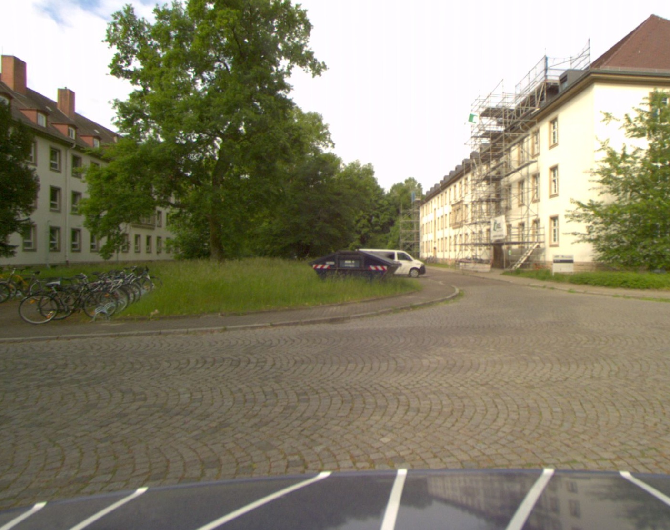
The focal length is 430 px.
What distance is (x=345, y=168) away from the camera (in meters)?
55.0

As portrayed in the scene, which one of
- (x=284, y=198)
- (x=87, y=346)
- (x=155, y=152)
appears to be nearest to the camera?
(x=87, y=346)

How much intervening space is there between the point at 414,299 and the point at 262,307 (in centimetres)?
612

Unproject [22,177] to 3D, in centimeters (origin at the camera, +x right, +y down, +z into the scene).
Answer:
(-1385, -403, 2220)

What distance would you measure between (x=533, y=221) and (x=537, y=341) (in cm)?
2756

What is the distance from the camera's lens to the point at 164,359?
25.2 feet

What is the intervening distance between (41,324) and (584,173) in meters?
26.5

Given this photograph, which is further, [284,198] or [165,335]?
[284,198]

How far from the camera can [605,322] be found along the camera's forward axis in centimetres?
949

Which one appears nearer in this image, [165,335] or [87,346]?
[87,346]

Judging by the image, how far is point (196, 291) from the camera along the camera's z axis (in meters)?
12.7

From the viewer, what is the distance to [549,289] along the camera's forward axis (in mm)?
19471

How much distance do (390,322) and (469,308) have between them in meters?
3.44

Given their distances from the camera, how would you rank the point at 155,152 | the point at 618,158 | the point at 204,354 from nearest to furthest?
the point at 204,354 < the point at 618,158 < the point at 155,152

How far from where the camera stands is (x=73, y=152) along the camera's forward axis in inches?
1747

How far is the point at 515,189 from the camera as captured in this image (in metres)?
35.6

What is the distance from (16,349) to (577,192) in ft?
89.0

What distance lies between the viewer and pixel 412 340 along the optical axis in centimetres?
811

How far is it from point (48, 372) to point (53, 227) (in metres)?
40.4

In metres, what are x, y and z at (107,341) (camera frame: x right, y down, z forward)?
(-4.46, 1.53, 9.73)

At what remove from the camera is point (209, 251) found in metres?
41.5

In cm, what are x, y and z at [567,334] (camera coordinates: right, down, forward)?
(467, 139, 803)

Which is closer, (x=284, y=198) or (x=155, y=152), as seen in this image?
(x=155, y=152)
